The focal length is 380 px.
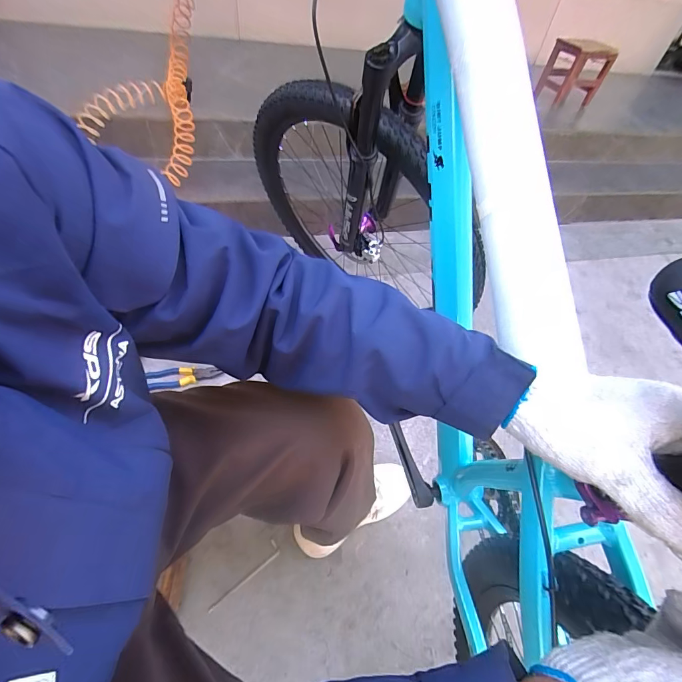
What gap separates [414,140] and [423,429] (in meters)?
0.667

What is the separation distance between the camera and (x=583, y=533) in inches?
13.23

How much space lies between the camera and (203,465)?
40.4 centimetres

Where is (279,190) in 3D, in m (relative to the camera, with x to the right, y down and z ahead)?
(-0.176, -0.430, 1.089)

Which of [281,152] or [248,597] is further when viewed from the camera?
[281,152]

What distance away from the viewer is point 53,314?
208 mm

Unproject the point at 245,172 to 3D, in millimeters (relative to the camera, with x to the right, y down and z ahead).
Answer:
(-365, -646, 1460)

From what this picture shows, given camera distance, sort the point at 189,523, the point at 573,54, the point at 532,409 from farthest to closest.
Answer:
the point at 573,54
the point at 189,523
the point at 532,409

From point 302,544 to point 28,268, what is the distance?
0.730 metres

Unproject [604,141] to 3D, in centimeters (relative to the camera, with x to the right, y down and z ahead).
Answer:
(108.6, -82.2, 157.4)

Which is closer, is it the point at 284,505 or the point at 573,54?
the point at 284,505

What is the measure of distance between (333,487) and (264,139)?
862 millimetres

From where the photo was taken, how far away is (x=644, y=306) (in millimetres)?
1319

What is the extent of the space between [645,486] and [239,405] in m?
0.354

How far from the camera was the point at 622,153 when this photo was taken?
1612mm

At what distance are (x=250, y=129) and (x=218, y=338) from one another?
1412 mm

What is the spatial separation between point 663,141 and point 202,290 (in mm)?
2158

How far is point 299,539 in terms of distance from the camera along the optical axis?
2.515 ft

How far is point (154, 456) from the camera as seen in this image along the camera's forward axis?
28.1 centimetres

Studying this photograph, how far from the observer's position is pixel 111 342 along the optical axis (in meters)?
0.258

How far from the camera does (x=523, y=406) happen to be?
26.9 centimetres

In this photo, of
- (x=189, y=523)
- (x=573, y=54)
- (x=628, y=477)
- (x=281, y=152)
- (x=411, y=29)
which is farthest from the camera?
(x=573, y=54)

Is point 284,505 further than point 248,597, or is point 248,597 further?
point 248,597
